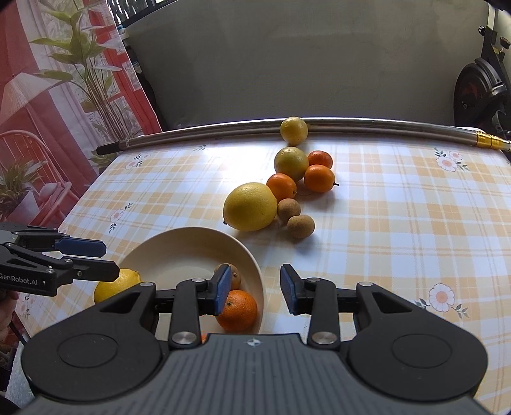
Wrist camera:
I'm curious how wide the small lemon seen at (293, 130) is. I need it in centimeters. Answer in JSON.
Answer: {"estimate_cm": 5}
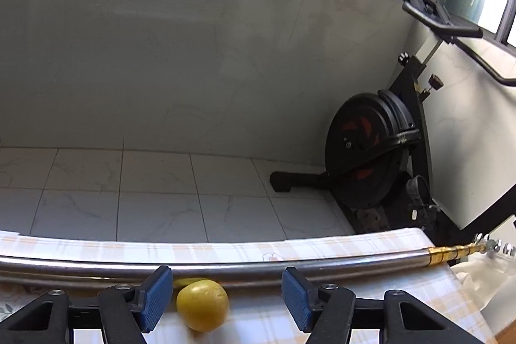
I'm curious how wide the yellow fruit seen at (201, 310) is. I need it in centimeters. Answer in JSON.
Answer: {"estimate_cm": 5}
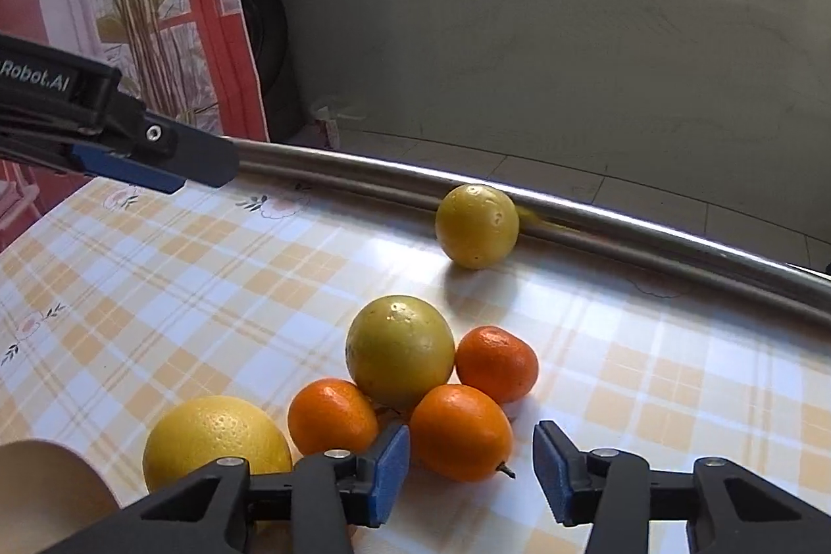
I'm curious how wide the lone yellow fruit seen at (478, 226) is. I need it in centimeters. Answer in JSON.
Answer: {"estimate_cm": 5}
